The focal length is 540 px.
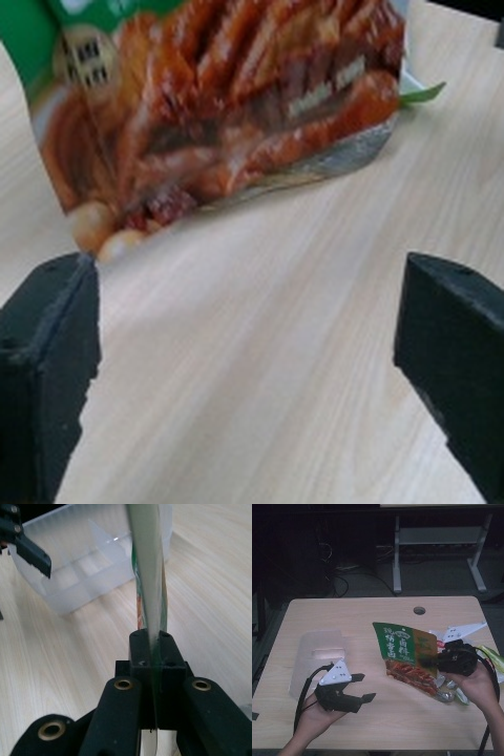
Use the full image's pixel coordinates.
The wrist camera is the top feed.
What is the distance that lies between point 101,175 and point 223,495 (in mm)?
132

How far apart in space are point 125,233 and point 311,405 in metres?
0.107

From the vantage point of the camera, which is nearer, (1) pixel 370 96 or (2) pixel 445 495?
(2) pixel 445 495

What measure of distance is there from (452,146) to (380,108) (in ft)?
0.242

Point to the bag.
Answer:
(235,96)

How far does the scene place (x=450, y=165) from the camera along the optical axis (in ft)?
1.101

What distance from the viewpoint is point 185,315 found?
24.8 centimetres

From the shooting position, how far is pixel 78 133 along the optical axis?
199mm

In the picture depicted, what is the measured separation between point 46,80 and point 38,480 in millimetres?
152

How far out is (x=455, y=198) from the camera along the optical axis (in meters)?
0.318

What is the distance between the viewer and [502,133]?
361mm

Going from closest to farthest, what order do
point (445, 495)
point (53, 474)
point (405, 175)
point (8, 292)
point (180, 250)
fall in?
point (53, 474) < point (445, 495) < point (8, 292) < point (180, 250) < point (405, 175)

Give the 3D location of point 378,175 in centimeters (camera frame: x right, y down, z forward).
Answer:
(7.2, -4.4, 32.3)

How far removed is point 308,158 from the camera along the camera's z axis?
296 millimetres

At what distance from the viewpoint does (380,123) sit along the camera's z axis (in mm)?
311

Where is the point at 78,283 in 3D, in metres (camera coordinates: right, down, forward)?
(-0.029, 0.005, 0.087)

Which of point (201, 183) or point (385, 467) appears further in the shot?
point (201, 183)

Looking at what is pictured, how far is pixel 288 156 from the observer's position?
27.8 centimetres
